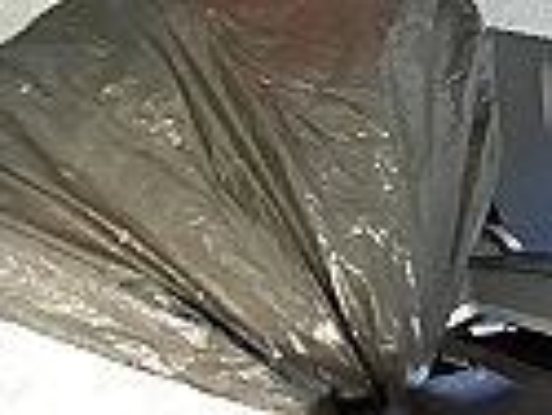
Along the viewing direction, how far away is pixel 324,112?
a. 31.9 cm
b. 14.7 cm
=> b
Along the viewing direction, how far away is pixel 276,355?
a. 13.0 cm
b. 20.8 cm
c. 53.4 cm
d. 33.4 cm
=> a
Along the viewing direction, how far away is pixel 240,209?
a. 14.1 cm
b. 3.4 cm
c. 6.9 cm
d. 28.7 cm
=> a
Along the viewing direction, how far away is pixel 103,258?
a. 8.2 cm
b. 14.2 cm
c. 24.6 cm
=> b
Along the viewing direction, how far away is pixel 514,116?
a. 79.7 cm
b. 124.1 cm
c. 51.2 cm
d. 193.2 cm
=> c
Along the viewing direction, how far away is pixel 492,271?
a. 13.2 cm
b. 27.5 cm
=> b
